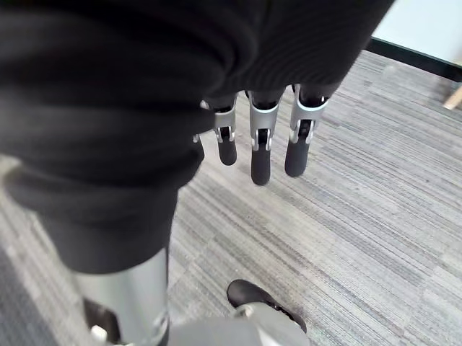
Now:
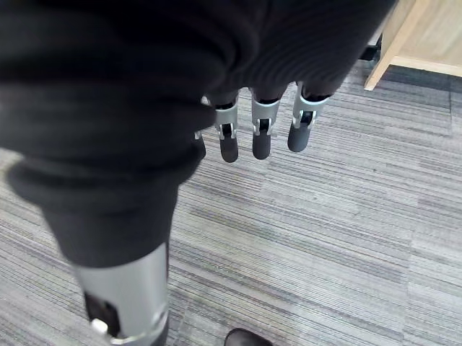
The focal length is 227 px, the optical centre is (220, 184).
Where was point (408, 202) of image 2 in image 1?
[452, 219]
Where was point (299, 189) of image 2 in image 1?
[344, 177]
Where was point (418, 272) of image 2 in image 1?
[439, 283]
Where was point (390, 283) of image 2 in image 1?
[406, 284]
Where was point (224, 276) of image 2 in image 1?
[250, 225]
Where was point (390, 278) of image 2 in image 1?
[408, 279]
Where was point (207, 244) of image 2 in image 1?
[245, 196]
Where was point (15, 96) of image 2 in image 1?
on the gripper
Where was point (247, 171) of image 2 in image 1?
hidden
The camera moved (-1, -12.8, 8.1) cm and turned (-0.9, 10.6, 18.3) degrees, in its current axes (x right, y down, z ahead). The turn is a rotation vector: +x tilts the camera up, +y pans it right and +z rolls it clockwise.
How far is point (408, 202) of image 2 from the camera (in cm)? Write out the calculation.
Same point in image 1: (452, 219)
Lens distortion: small
Without the rotation = (452, 219) rotated by (0.9, -10.6, -18.3) degrees = (378, 153)
Parallax in y = 153 - 202 = -49 px
Pixels from centre = 153 - 184 = -31 px
Depth = (focal length * move down - pixels from centre * move ahead) / parallax = (227 * (-12.8) - (-31) * 8.1) / (-49) = (-2905.6 - (-251.1)) / (-49) = -2654.5 / (-49) = 54.2 cm
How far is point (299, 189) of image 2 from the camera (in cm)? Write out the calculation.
Same point in image 1: (344, 177)
Lens distortion: small
Without the rotation = (344, 177) rotated by (0.9, -10.6, -18.3) degrees = (287, 145)
Parallax in y = 145 - 189 = -44 px
Pixels from centre = 145 - 184 = -39 px
Depth = (focal length * move down - pixels from centre * move ahead) / parallax = (227 * (-12.8) - (-39) * 8.1) / (-44) = (-2905.6 - (-315.9)) / (-44) = -2589.7 / (-44) = 58.9 cm
